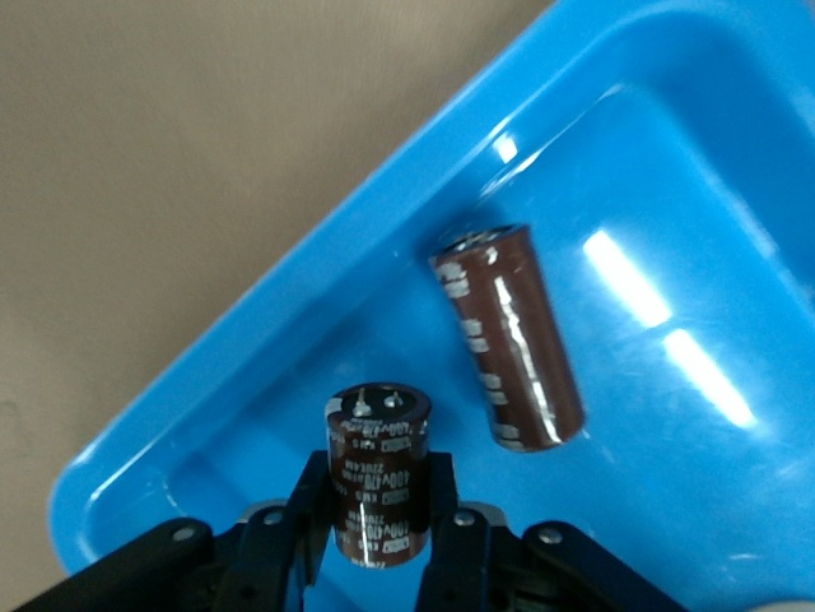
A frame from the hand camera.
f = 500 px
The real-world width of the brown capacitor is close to 1.1 inches.
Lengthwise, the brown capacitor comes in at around 2.0 inches.
